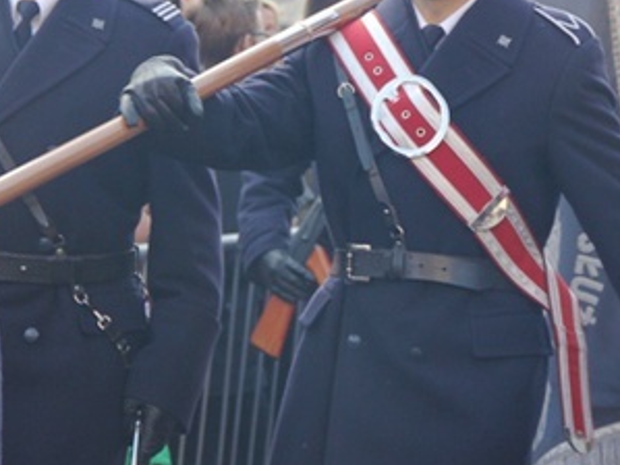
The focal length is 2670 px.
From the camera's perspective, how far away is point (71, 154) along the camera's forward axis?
6.07 meters

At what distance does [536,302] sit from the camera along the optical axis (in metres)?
6.07

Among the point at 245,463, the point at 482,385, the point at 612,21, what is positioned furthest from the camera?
the point at 245,463

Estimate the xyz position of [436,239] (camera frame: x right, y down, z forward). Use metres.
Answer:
(0.29, 0.02, 6.03)

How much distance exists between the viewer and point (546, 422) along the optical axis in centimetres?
712

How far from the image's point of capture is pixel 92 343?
6263 millimetres

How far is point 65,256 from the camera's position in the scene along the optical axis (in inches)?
247

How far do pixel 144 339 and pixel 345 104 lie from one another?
74cm

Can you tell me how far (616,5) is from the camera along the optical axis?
24.0 ft

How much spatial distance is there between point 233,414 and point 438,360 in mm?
2726

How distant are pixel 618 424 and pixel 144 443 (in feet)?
5.38

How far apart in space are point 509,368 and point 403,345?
0.25 metres

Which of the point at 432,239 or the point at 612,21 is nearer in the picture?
the point at 432,239

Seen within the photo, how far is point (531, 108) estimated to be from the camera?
611cm

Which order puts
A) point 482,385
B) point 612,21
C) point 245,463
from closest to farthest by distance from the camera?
point 482,385 < point 612,21 < point 245,463

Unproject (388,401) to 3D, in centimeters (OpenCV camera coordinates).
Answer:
(18, 38, 600)

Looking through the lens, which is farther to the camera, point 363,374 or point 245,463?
point 245,463

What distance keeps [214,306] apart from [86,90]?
1.98 ft

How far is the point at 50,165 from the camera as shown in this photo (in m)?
6.08

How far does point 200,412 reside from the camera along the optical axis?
27.5ft

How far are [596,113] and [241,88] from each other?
83cm

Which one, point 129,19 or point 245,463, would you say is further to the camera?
point 245,463

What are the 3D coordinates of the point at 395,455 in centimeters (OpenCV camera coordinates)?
(19, 50, 596)
